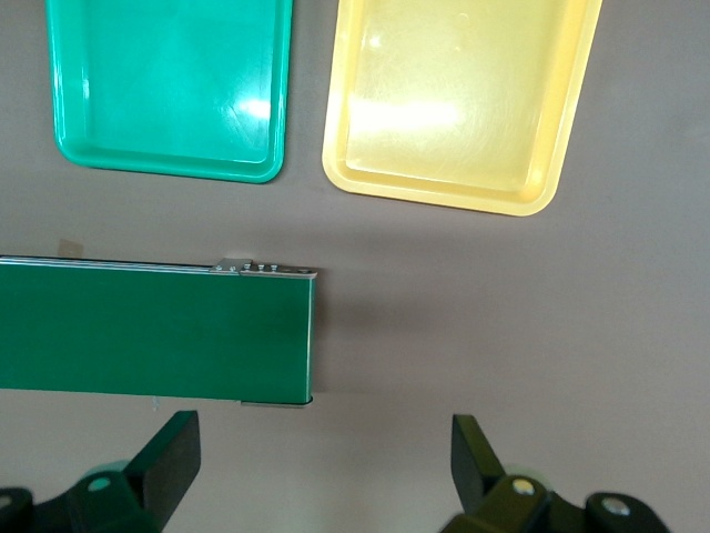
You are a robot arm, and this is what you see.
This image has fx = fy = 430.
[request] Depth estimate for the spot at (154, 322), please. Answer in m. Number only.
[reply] 0.470
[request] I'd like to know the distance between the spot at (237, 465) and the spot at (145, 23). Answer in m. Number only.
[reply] 0.558
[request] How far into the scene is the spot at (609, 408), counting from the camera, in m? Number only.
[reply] 0.571
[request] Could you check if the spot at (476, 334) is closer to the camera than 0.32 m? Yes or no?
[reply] No.
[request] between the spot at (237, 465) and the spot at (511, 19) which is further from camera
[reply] spot at (237, 465)
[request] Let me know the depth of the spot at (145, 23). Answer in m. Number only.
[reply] 0.463
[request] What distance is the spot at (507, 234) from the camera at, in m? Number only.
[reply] 0.518
